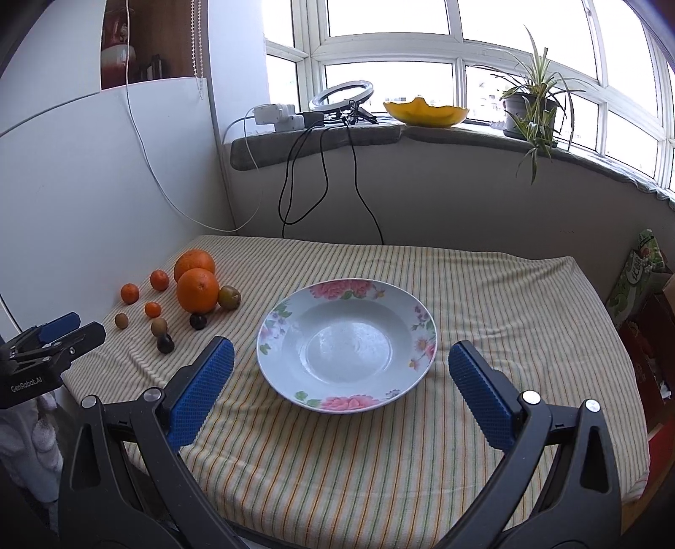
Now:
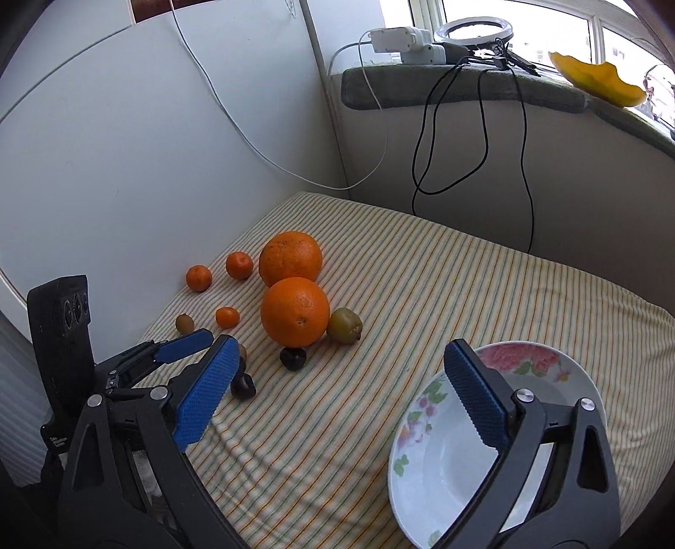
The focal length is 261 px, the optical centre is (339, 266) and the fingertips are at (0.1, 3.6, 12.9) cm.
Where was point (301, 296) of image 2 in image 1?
[200, 273]
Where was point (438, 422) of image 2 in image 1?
[290, 329]
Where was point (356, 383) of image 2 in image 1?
[239, 327]
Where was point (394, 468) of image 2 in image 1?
[260, 349]
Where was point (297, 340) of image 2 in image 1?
[199, 303]
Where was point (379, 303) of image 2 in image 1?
[253, 285]
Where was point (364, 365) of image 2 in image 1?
[243, 317]
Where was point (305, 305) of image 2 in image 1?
[202, 277]
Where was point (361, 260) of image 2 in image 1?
[242, 265]
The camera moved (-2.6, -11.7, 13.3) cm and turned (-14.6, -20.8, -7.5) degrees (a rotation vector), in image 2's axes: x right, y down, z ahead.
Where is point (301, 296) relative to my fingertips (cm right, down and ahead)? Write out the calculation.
In image 1: (200, 273)
Lens distortion: noticeable, but triangulation still works here
Without the rotation = (200, 273) rotated by (14.6, 20.8, 7.5) degrees = (308, 197)
Disparity in y = 197 − 296 = -99 px
Pixels from centre = 197 − 266 = -69 px
Depth = (focal length × move down − pixels from centre × move ahead) / disparity = (261 × (-11.7) − (-69) × 13.3) / (-99) = (-3053.7 − (-917.7)) / (-99) = -2136 / (-99) = 21.6 cm
Right of the camera = (x − centre x) × depth / focal length = (301 − 339) × 21.6 / 261 = -3.1 cm
Down from the camera = (y − centre y) × depth / focal length = (296 − 266) × 21.6 / 261 = 2.5 cm
From the fingertips = (right, down, depth) − fingertips = (-3.1, 2.5, 21.6) − (0.1, 3.6, 12.9) = (-3.2, -1.1, 8.7) cm
If I closed now, would that point be between the fingertips? no
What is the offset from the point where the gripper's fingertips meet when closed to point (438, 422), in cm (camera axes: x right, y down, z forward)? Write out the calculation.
In image 1: (290, 329)
Lens distortion: too large to triangulate
Depth by eye ≈ 15.3 cm
Right of the camera ≈ 7.1 cm
Down from the camera ≈ 11.2 cm
From the fingertips = (right, down, depth) − fingertips = (7.1, 11.2, 15.3) − (0.1, 3.6, 12.9) = (7.0, 7.6, 2.4) cm
If I closed now, would that point be between the fingertips? no
